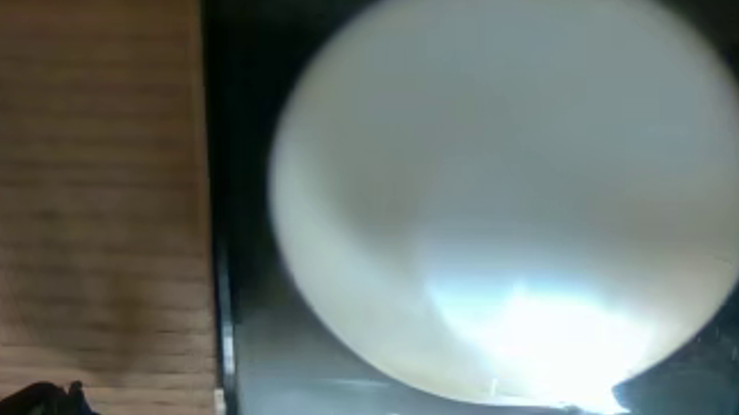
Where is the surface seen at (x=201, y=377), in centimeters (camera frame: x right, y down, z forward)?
(-2.3, 2.4, 10.9)

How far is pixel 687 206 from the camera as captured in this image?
0.080 meters

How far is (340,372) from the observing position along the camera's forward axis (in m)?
0.096

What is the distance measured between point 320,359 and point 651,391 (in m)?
0.042

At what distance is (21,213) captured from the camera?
0.100 metres

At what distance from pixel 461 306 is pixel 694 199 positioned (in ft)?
0.098

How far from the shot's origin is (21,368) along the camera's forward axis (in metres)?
0.112

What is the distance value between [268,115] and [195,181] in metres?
0.017

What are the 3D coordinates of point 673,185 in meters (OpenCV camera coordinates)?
(0.034, -0.002, 0.079)

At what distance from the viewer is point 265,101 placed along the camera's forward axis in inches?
3.27

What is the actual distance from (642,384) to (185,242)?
61 mm

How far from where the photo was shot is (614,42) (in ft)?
0.241

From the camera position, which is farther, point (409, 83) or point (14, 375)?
point (14, 375)

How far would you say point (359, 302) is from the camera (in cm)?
9.1

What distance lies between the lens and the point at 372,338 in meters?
0.093

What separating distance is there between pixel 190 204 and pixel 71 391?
0.036 m

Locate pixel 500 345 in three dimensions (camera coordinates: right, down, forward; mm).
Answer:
(16, 17, 91)

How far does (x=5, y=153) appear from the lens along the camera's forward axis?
97 millimetres

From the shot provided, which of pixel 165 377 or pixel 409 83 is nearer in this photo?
pixel 409 83

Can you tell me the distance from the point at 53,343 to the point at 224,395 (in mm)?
26

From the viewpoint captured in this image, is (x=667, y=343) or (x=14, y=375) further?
(x=14, y=375)
